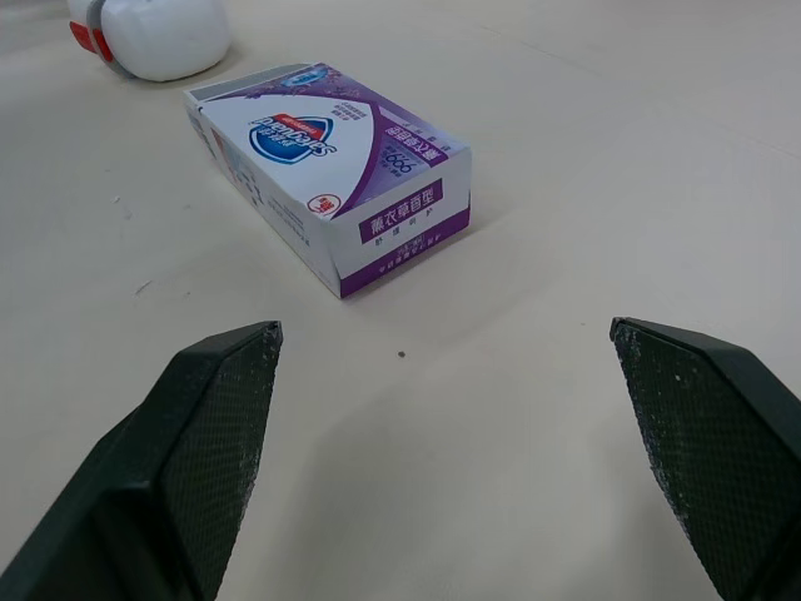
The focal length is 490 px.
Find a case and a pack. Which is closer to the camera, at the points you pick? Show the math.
Case: at (152, 33), depth ≈ 25.6 cm
Pack: at (331, 165), depth ≈ 16.3 cm
Comparison: 16.3 < 25.6
Closer: pack
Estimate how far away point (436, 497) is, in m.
0.117
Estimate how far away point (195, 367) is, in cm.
7.1
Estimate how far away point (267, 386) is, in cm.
9.5
